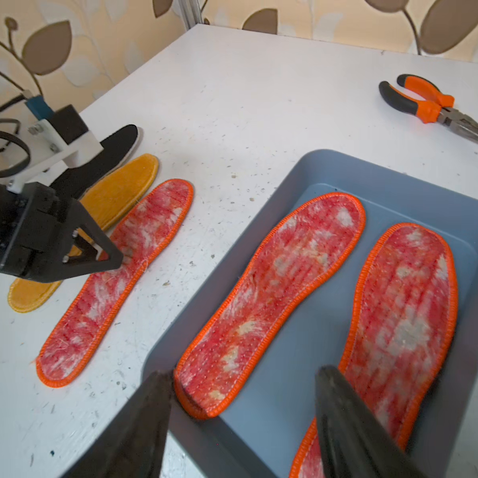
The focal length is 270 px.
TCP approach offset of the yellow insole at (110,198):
10.9 in
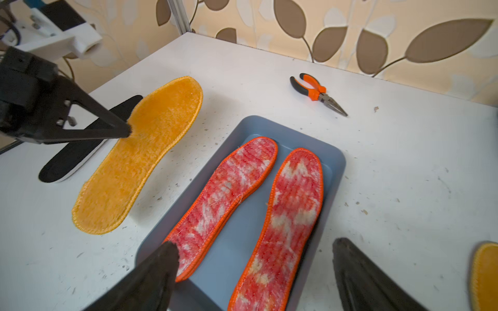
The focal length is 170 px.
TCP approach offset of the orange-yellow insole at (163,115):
7.8 in
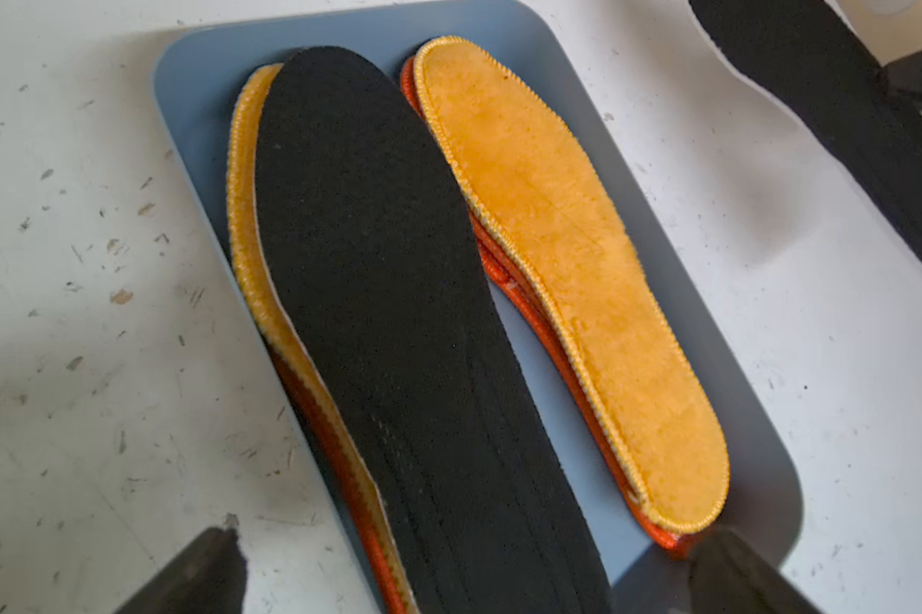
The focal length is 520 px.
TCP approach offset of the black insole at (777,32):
10.4 in
